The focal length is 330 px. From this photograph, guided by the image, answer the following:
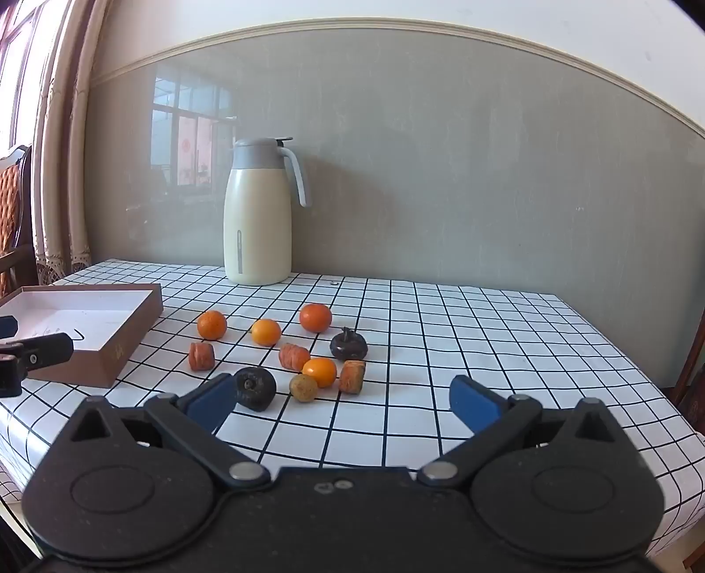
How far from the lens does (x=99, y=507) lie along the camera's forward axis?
0.04 m

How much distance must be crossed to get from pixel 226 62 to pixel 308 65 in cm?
20.4

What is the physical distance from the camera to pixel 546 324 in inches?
19.54

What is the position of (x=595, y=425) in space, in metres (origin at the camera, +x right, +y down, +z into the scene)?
(0.069, 0.035, 0.067)

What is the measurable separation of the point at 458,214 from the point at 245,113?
51.0 centimetres

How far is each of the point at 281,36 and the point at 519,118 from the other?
1.796ft

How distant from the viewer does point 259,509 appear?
46mm

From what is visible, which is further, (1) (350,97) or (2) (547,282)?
(2) (547,282)

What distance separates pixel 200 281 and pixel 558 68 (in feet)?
3.00

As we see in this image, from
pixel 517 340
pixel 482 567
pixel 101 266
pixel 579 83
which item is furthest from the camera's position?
pixel 101 266

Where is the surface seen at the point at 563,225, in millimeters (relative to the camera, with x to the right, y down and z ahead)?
(481, -166, 603)

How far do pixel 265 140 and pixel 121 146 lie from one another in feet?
1.66

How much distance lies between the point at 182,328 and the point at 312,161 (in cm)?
42.2

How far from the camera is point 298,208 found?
0.67 metres

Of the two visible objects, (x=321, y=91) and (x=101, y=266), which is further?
(x=101, y=266)

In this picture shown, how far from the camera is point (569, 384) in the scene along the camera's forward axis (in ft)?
1.08

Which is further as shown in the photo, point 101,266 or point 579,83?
point 101,266

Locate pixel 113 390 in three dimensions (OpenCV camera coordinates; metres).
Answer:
(-0.251, 0.097, 0.280)

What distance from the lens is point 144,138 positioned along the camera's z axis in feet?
2.16

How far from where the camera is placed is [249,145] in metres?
0.53

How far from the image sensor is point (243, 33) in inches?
21.51

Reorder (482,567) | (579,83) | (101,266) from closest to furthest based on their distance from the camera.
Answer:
(482,567), (579,83), (101,266)

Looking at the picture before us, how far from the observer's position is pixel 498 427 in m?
0.07
